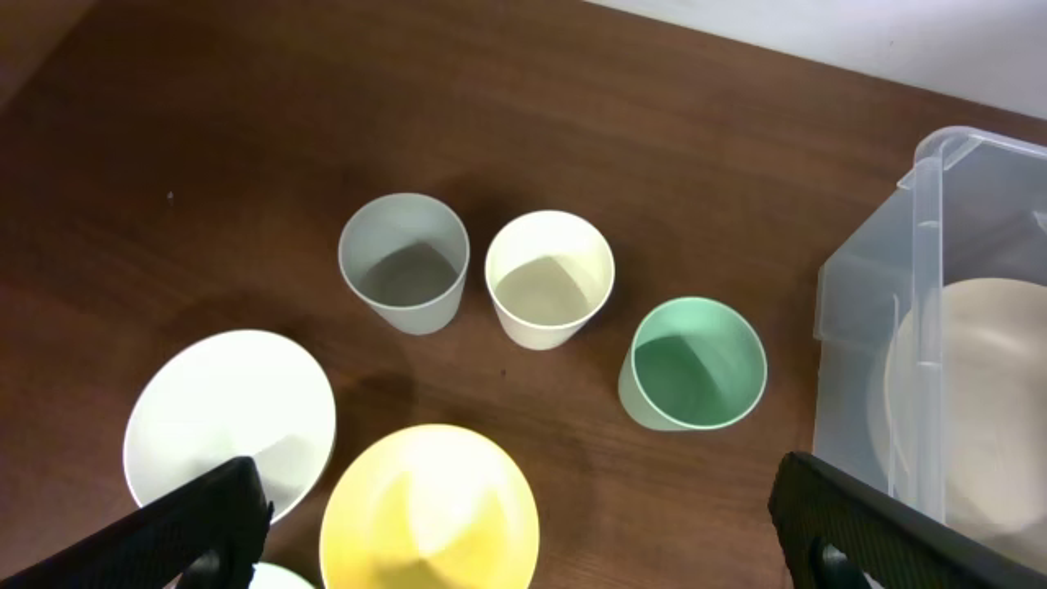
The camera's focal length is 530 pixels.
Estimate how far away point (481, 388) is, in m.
0.37
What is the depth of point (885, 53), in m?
0.48
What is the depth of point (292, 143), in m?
0.44
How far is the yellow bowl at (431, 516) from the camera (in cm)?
30.4
